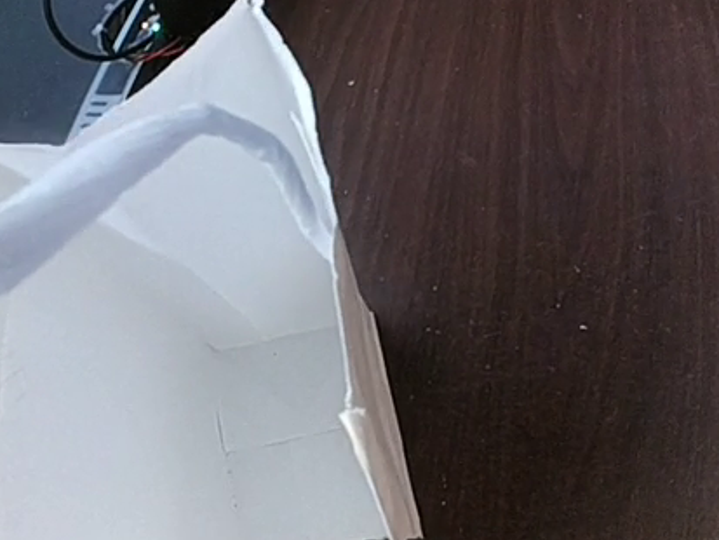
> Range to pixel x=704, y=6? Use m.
That's 0.434 meters.
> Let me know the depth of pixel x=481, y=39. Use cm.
Somewhere near 43.9 centimeters.
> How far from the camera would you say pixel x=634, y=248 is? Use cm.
37.0 centimeters, roughly.
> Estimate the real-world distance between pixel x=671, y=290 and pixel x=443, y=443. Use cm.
That's roughly 18.3 centimeters.
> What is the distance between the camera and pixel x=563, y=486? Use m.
I'd estimate 0.327 meters.
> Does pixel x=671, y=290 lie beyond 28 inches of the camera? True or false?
False
